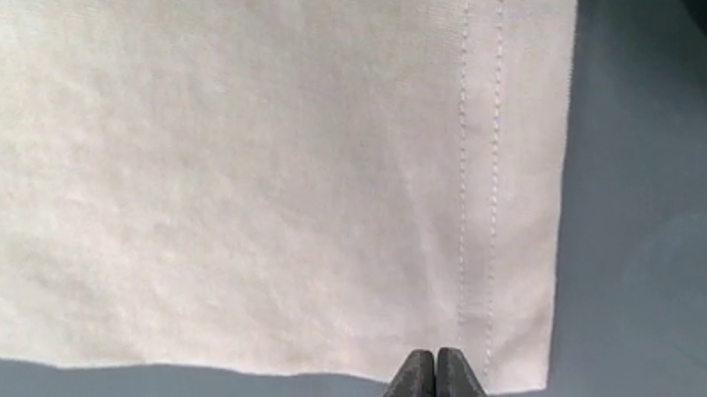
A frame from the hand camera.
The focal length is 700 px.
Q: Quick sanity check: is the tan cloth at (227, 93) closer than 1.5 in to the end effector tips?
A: No
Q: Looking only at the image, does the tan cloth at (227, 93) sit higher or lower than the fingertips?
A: Higher
